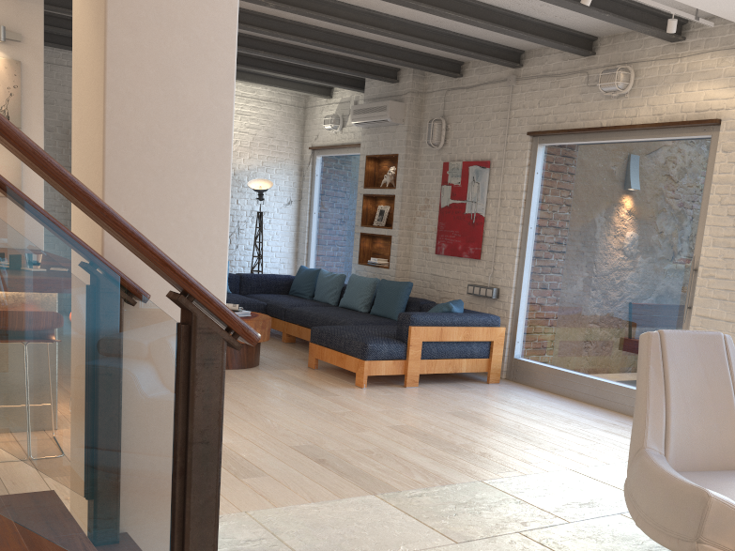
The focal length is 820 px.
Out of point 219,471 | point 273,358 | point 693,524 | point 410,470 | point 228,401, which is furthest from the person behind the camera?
point 273,358

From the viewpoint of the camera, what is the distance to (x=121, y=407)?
1.95 meters

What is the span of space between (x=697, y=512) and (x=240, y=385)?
4414 millimetres

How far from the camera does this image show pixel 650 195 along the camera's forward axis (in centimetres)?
659

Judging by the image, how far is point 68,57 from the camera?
391 inches

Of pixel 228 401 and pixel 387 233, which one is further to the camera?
pixel 387 233

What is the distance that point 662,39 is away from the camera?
649cm

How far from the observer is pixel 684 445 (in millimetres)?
3452

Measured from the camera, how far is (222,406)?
204 cm

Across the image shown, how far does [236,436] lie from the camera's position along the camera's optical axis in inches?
196

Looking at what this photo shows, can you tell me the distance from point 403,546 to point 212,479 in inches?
62.3

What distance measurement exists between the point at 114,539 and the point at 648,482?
206 centimetres

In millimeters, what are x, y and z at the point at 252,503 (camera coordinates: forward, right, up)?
(3800, -550, -1076)

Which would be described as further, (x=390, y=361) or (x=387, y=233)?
(x=387, y=233)

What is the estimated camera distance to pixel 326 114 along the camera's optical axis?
11018 millimetres

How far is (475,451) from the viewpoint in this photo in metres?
5.06

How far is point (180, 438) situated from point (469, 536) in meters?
1.95

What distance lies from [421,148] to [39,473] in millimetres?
7646

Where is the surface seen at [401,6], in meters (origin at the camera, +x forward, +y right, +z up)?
(6.76, 0.27, 2.08)

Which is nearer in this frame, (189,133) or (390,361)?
(189,133)

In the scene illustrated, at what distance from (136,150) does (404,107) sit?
6.52 meters

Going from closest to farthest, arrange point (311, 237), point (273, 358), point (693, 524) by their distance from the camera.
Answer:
point (693, 524) < point (273, 358) < point (311, 237)

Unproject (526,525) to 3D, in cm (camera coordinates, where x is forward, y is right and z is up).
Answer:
(375, 76, -118)
